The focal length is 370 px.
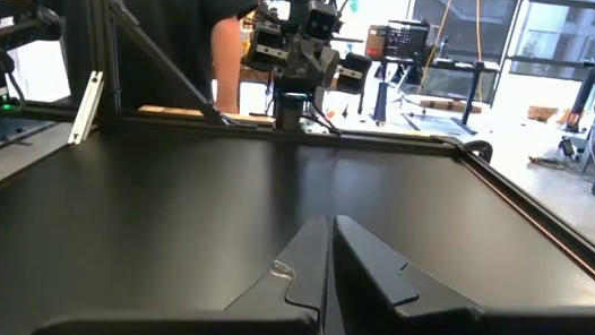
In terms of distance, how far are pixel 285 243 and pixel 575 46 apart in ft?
14.214

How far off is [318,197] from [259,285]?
1.510 ft

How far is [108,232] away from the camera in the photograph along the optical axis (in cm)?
39.7

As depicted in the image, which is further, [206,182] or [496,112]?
[496,112]

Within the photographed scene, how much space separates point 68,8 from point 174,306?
2.204 feet

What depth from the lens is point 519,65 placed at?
11.822 feet

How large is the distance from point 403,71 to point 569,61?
1.881 meters

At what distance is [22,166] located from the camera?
510 mm

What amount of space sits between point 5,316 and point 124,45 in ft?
2.066

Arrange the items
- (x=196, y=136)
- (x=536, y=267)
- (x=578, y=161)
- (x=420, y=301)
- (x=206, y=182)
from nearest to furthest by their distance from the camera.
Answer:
1. (x=420, y=301)
2. (x=536, y=267)
3. (x=206, y=182)
4. (x=196, y=136)
5. (x=578, y=161)

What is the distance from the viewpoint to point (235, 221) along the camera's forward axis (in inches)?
17.45

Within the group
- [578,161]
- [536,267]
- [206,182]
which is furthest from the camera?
[578,161]

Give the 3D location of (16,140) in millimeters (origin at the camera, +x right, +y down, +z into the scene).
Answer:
(-456, -43, 593)

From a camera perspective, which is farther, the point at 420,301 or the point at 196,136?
the point at 196,136

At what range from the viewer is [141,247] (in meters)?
0.378

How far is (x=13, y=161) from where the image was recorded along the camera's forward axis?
52.8 cm

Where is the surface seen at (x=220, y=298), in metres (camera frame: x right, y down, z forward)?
(-0.069, 0.116, 0.322)

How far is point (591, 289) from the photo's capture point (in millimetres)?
385

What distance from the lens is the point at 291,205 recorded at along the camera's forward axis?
493 mm

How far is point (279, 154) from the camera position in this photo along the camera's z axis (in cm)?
66.7

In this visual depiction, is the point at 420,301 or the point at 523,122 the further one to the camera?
the point at 523,122

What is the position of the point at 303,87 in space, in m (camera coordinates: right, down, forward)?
(0.012, -0.154, 0.712)

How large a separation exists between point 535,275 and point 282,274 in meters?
0.434
